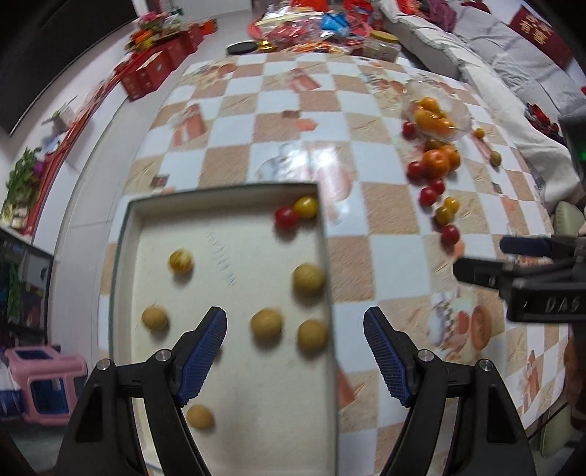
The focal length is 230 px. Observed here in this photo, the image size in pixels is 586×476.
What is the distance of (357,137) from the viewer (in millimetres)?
267

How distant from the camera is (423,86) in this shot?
0.260m

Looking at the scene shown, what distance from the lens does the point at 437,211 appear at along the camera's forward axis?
21.7 centimetres

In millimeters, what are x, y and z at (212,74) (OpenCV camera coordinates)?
(-166, -353, 332)

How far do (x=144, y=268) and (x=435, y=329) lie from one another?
31.4cm

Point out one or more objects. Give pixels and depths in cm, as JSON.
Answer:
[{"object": "shallow box", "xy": [126, 264], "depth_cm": 19.2}]

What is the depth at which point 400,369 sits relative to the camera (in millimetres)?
68

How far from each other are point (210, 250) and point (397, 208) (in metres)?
0.205

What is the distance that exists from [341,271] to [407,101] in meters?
0.268

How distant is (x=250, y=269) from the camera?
0.206 meters

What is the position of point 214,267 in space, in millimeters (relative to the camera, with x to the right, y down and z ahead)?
(-77, 17, 206)

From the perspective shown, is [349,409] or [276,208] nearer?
[349,409]

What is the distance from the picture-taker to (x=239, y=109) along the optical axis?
29.0cm

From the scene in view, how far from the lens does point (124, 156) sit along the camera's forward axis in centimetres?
100.1

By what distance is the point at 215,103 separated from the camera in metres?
0.298

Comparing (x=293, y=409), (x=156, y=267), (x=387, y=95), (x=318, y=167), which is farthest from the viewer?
(x=387, y=95)

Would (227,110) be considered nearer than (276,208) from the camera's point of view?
No

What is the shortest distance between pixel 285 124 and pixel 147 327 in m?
0.293
